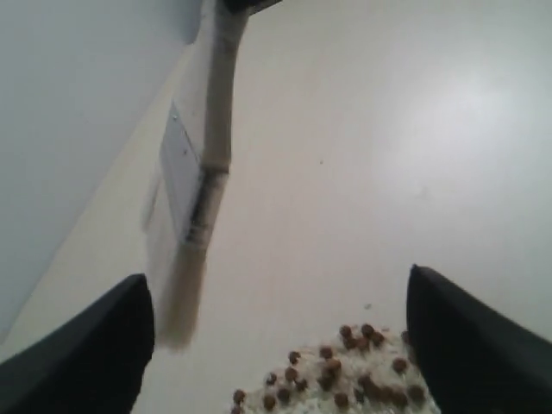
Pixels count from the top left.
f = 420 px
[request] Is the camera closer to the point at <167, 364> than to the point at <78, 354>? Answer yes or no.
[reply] no
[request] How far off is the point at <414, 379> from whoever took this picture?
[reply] roughly 230 millimetres
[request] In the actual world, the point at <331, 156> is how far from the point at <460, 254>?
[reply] roughly 162 millimetres
